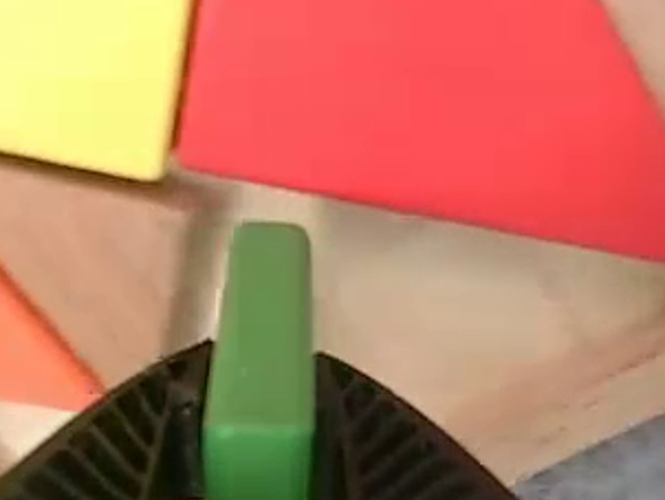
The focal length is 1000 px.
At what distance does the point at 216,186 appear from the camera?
0.424ft

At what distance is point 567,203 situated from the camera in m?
0.125

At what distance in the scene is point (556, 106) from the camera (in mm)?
119

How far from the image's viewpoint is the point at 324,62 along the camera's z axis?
0.380ft

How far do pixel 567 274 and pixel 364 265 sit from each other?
27mm

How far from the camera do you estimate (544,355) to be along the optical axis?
5.62 inches

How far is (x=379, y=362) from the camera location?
14.3 cm

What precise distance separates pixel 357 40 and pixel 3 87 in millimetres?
42

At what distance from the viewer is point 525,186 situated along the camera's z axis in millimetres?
124

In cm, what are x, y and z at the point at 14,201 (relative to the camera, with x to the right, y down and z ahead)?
(-3.9, -0.6, 12.2)

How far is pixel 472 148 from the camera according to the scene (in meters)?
0.121

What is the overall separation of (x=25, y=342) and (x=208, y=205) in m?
0.030

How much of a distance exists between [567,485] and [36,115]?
3.84 inches

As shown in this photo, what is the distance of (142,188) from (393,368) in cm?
4.5

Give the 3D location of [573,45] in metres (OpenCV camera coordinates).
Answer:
(0.028, -0.024, 0.116)

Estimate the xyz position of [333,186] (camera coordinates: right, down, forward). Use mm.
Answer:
(0, -8, 122)

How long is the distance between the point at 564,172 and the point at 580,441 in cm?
4.2

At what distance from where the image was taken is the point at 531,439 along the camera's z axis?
0.142 meters
